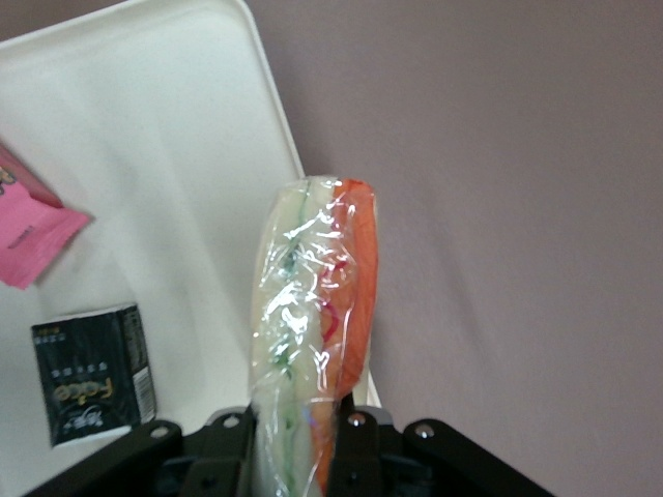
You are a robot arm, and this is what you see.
In camera coordinates, the spot at (113, 471) has a depth of 8.8 cm.
In the real scene, the small black box at (92, 375) and the spot at (392, 473) are separated by 21.1 cm, point to point.
When the spot at (350, 296) and the small black box at (92, 375) are compared by camera distance, the farther is the small black box at (92, 375).
The segment joining the spot at (51, 286) and the spot at (551, 326) has a length of 32.3 cm.
